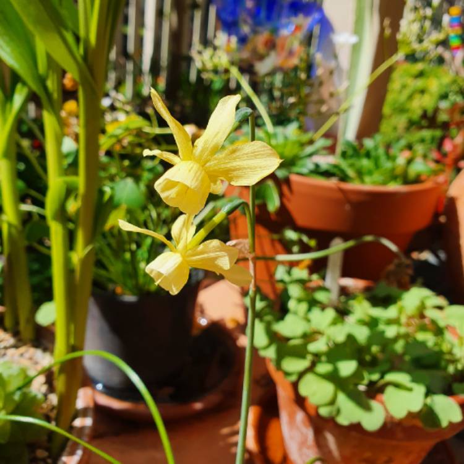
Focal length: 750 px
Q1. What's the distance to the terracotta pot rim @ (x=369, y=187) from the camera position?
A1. 78.5 centimetres

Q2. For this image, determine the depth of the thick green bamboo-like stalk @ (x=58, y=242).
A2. 62.2 centimetres

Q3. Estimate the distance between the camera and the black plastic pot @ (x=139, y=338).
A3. 75.5 centimetres

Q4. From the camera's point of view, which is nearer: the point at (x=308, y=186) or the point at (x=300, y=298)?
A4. the point at (x=300, y=298)

